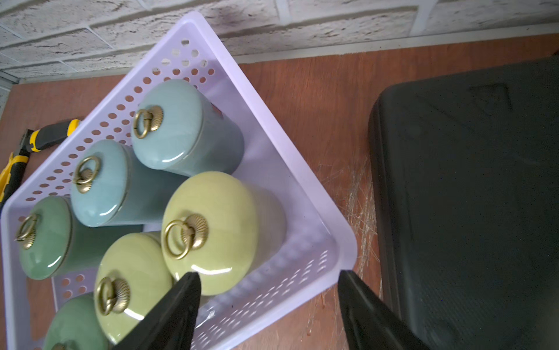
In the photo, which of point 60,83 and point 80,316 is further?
point 60,83

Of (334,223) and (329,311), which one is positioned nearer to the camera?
(334,223)

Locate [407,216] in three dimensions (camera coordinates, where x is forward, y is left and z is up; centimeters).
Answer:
(12.1, -8.4, -2.5)

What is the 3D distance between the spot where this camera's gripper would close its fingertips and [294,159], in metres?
0.08

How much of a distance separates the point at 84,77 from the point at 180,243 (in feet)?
1.55

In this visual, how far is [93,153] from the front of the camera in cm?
19.1

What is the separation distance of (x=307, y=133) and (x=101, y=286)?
22.0 centimetres

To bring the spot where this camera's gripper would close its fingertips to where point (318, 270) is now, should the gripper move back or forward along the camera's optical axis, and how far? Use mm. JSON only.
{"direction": "forward", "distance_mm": 41}

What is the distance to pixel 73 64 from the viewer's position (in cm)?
40.7

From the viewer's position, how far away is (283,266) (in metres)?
0.20

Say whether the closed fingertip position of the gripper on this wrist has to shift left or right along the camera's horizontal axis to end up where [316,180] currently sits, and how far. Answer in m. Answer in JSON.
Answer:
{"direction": "right", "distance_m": 0.030}

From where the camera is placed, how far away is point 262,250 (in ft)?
0.48

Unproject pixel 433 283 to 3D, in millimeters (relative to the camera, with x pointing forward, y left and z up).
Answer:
(110, -92, -58)

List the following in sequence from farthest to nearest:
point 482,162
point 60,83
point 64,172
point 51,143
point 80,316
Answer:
point 60,83, point 51,143, point 64,172, point 80,316, point 482,162

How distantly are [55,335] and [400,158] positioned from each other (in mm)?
305

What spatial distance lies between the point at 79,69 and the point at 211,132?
0.46 metres

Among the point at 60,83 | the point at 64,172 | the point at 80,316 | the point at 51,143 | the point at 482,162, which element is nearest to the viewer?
the point at 482,162

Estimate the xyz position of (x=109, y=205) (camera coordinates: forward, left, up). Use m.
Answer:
(0.182, 0.149, -0.028)

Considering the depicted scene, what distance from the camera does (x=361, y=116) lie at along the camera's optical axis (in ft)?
0.65

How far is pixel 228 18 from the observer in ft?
0.81

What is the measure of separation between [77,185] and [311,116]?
240 mm

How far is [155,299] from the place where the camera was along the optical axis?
0.488 ft

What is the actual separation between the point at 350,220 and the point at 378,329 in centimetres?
12.4

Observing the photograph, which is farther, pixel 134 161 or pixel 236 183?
pixel 134 161

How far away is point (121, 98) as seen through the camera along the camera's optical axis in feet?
0.75

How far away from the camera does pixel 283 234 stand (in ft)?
0.64

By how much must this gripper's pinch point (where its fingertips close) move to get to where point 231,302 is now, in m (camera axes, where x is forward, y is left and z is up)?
(0.116, 0.043, -0.080)
